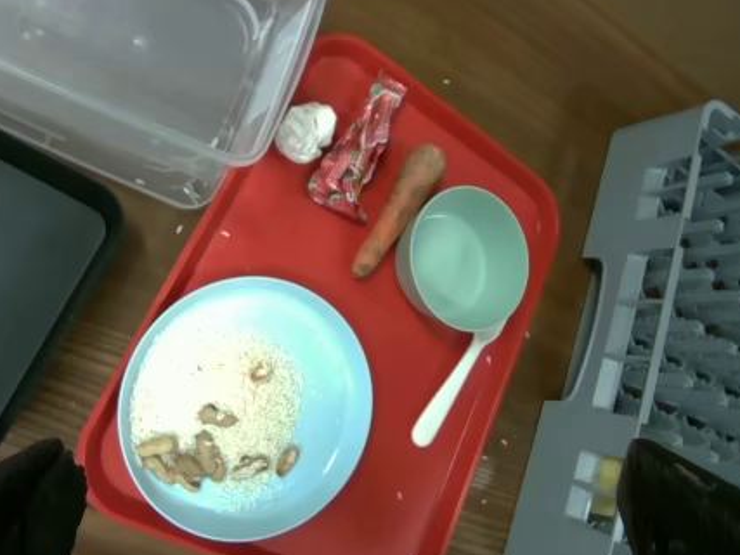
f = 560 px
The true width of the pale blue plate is 18.1 cm.
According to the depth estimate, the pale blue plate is 41.5 cm from the camera.
